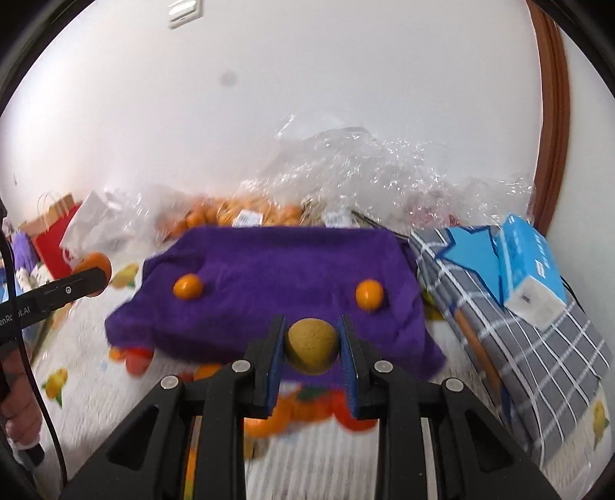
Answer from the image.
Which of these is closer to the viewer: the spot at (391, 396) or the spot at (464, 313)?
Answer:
The spot at (391, 396)
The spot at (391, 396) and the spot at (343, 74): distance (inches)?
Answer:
Approx. 18.3 in
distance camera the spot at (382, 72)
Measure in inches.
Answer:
Approx. 12.3 in
